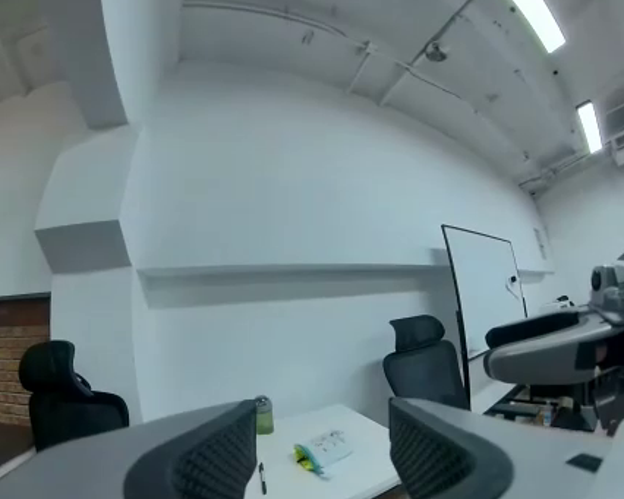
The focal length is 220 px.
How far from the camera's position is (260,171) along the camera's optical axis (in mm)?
1165

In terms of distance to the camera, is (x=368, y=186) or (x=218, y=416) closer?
(x=218, y=416)

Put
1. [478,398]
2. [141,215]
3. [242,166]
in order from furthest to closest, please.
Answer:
[478,398]
[242,166]
[141,215]

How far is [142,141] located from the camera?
85.7 centimetres

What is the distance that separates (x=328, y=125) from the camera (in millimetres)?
1515

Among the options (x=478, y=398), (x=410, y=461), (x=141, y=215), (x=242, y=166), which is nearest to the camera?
(x=410, y=461)

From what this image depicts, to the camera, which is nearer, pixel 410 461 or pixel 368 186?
pixel 410 461

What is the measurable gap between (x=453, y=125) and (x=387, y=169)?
1.452 m

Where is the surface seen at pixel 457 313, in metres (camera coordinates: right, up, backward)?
(0.878, -0.360, -1.135)

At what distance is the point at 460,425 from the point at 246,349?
3.485 ft

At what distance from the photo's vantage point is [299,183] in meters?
1.223

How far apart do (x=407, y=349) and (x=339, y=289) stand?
0.500 metres

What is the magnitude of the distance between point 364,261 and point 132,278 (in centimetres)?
108.4

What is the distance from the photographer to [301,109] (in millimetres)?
1482

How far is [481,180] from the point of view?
2275 millimetres

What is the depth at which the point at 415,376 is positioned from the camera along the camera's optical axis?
0.838 metres

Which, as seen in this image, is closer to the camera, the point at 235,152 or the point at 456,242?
the point at 235,152

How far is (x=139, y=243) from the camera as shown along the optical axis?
2.712ft

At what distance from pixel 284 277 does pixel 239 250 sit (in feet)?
0.965

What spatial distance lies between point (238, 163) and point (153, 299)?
793 millimetres

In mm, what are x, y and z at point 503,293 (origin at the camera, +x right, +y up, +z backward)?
(1540, -292, -1412)

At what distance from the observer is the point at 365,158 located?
1515mm

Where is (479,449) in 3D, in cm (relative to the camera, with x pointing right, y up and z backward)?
(4.5, -5.1, -3.4)
